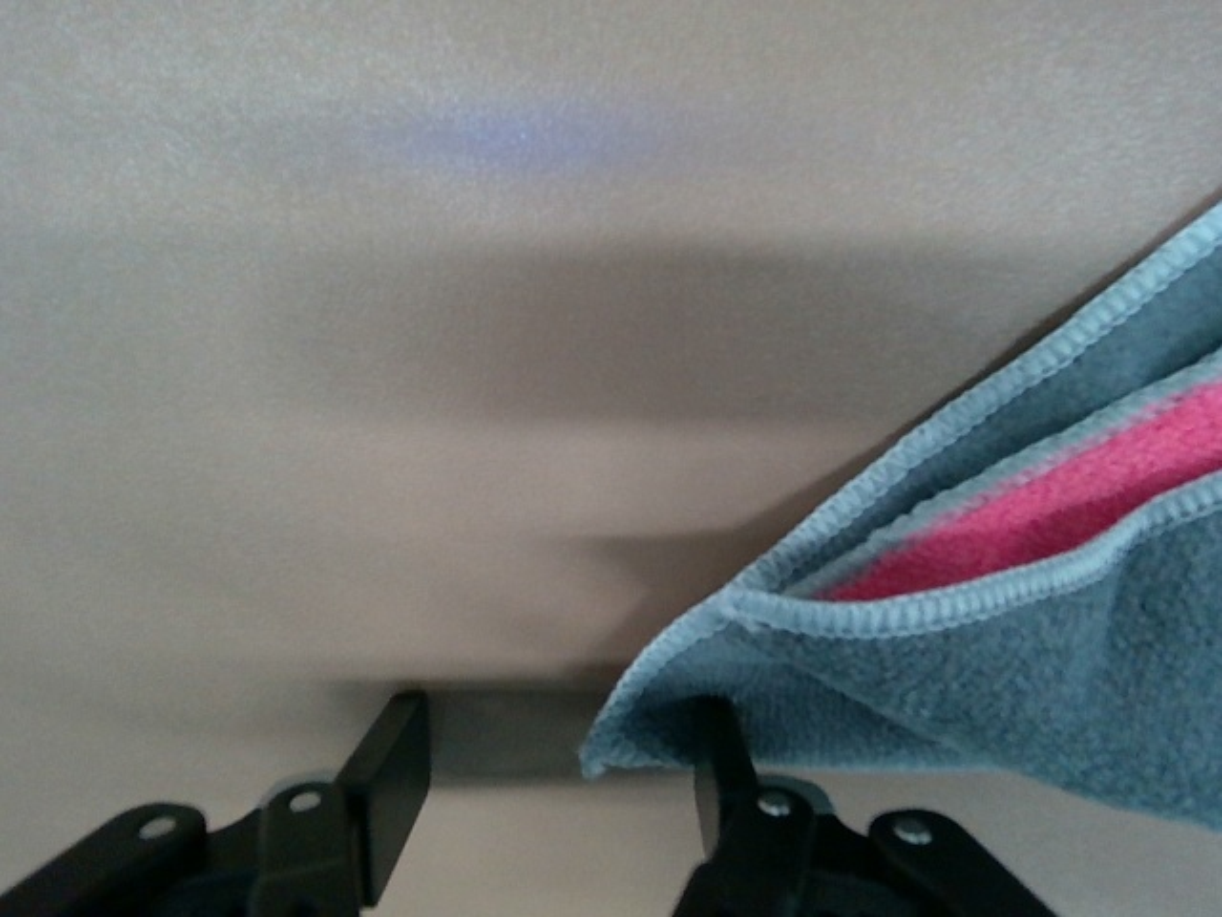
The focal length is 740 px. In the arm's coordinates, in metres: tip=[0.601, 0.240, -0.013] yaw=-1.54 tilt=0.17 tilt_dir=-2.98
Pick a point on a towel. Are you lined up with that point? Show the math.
Towel: pixel (1003, 600)
Going straight down, the gripper lands at: (567, 730)
Gap right in the image: about 0.068 m
Gap up in the image: about 0.053 m
Image right, in the arm's axes = (cos(yaw), sin(yaw)) = (cos(-1.54), sin(-1.54)) = (0.031, -1.000)
Image up, in the arm's axes = (-sin(yaw), cos(yaw)) = (1.000, 0.031)
Move = gap right * image right + gap up * image up = 0.068 * (0.031, -1.000) + 0.053 * (1.000, 0.031) = (0.055, -0.066) m
Target = tip + move = (0.601, 0.240) + (0.055, -0.066) = (0.656, 0.174) m
Distance to move = sqrt(0.055^2 + (-0.066)^2) = 0.086 m
Lined up (within 0.02 m)? 0.086 >= 0.02, so no
